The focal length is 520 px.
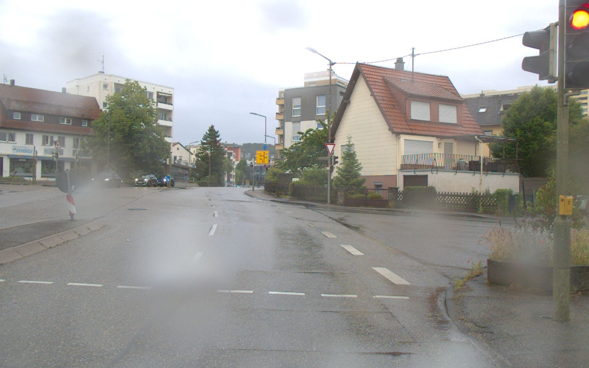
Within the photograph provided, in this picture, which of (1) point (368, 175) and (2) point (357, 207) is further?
(1) point (368, 175)

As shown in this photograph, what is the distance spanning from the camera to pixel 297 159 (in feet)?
137

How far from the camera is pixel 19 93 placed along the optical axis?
2934 inches

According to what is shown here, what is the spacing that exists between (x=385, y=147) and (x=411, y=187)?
5.31 meters

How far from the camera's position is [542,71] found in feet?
19.2

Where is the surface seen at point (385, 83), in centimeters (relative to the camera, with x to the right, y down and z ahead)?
(615, -652, 3542)

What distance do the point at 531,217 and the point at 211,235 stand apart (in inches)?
311

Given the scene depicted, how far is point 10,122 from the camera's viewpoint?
69.7 metres

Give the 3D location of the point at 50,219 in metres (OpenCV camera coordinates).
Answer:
(-6.54, 0.92, 14.11)

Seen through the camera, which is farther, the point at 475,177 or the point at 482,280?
the point at 475,177

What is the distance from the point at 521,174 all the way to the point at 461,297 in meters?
38.0

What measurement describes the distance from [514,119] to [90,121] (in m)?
60.9

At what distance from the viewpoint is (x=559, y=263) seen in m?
6.75

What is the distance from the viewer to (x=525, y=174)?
135ft

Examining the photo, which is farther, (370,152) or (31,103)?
(31,103)

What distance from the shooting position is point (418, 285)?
25.7ft

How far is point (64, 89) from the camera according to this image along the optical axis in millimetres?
79874

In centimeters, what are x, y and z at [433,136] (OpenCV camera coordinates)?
(902, -294, 3388)

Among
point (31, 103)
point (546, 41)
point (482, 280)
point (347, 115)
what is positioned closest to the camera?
point (546, 41)

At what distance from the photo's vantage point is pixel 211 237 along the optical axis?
43.3 ft

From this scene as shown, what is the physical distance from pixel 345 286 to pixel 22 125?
73.9 m

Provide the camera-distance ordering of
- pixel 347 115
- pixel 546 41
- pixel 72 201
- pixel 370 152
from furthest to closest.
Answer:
pixel 347 115
pixel 370 152
pixel 72 201
pixel 546 41

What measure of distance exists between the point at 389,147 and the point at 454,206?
721cm
